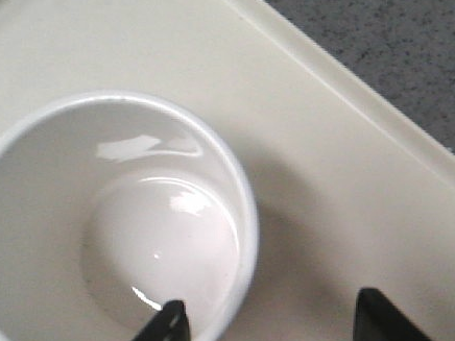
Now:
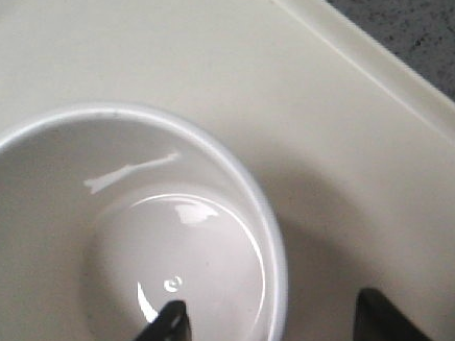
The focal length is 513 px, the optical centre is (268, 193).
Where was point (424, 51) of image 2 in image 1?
[367, 63]
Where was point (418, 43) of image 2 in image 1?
[363, 56]
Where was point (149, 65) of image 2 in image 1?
[137, 70]
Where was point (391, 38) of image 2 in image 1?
[341, 51]
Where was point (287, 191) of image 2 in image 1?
[256, 177]
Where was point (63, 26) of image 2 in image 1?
[60, 35]
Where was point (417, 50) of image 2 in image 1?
[362, 62]
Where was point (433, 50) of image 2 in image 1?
[376, 62]
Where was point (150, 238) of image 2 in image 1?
[140, 216]
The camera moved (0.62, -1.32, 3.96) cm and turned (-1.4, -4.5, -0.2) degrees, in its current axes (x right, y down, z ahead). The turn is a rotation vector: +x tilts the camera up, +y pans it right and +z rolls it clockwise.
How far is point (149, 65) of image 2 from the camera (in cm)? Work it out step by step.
In image 1: (137, 70)
Lens distortion: small
With the camera's turn undone = (137, 70) rotated by (1.4, 4.5, 0.2) degrees = (179, 58)
Disparity in x = 179 − 149 = 30 px
Pixels from centre = 179 − 268 = -89 px
Depth = (focal length × move right − pixels from centre × move ahead) / disparity = (513 × 0.62 − (-89) × 3.96) / 30 = (318.06 − (-352.44)) / 30 = 670.5 / 30 = 22.4 cm
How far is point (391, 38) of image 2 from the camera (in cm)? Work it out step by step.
In image 1: (341, 51)
Lens distortion: small
With the camera's turn undone = (341, 51) rotated by (1.4, 4.5, 0.2) degrees = (384, 36)
Disparity in x = 384 − 391 = -7 px, too small to triangulate
Depth by eye ≈ 22.6 cm
